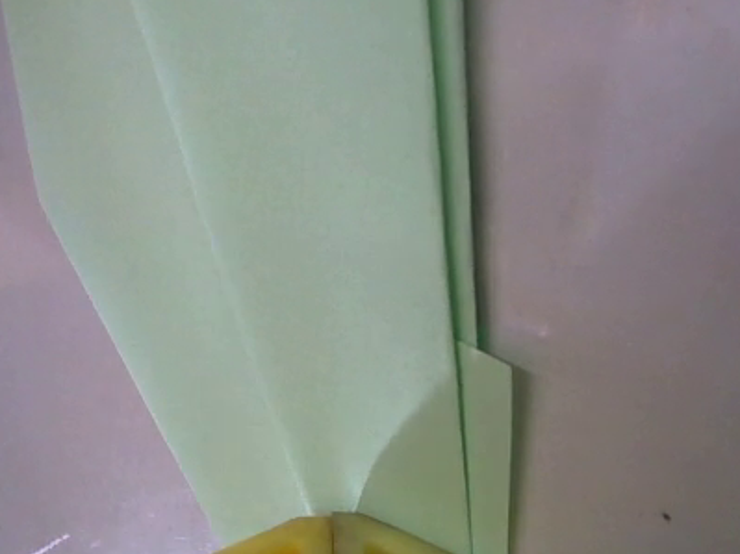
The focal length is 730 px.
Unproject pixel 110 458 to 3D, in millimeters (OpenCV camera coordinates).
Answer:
(-53, 37, 144)

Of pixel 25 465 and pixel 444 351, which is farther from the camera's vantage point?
pixel 25 465

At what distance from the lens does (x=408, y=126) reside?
0.215 ft

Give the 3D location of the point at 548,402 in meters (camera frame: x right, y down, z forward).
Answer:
(0.016, 0.011, 0.066)

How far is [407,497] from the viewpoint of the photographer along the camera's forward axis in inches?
3.18

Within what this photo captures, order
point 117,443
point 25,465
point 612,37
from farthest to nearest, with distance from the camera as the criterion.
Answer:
point 25,465
point 117,443
point 612,37

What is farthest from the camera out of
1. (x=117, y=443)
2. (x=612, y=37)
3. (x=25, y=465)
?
(x=25, y=465)

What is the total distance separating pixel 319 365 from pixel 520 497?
27mm

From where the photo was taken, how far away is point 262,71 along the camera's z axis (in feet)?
0.253

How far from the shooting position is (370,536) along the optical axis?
0.083 m

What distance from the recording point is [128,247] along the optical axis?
0.368 ft

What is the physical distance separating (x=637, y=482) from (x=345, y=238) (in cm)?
3.6

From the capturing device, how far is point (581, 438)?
2.53 inches

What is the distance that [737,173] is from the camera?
0.050 meters

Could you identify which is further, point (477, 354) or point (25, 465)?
point (25, 465)

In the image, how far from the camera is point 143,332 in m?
0.117

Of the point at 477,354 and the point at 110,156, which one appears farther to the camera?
the point at 110,156

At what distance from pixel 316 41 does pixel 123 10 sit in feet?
0.125

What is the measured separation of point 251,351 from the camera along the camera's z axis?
0.095m

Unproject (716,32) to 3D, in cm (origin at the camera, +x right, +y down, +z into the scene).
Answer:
(2.2, -1.6, 4.9)

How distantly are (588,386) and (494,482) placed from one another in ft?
0.052

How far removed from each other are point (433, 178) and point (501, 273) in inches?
0.41

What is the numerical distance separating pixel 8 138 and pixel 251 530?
0.087 meters
